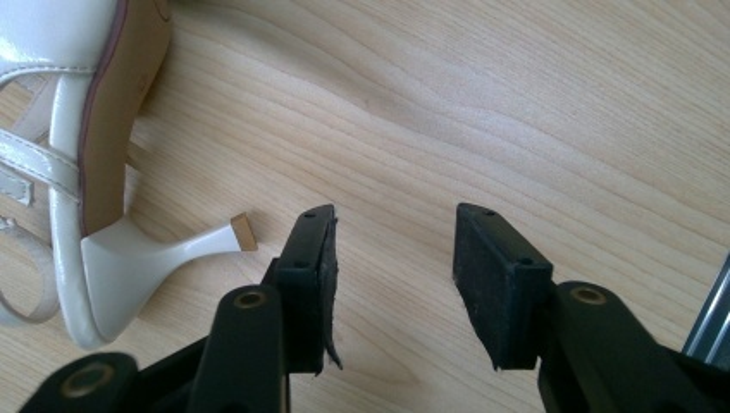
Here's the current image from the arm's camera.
For this image, determine the depth of the counter at column 532, row 104. Answer in a sentence.
The camera is 17.6 cm from the counter at column 532, row 104.
How far from the camera would you say the spot at column 622, row 97 is? Answer in a sentence.
That's 17.7 cm.
Tell me the distance between the camera and the spot at column 699, row 95. Answer in a sentence.
It's roughly 17.7 cm from the lens.
Estimate the camera's range to the spot at column 410, row 283. Answer in a sentence.
The camera is 17.2 cm from the spot at column 410, row 283.
How far is the counter at column 532, row 104 located from the spot at column 350, row 310? Tell me briefly.
Somewhere around 12.9 cm.
What is the distance between the camera and the spot at column 725, row 176? Tell me briefly.
About 17.5 cm.
For this image, determine the depth of the spot at column 350, row 310. Tell me briefly.
Estimated at 17.1 cm.
For this image, determine the depth of the spot at column 513, row 109. Tell me briefly.
17.6 cm.
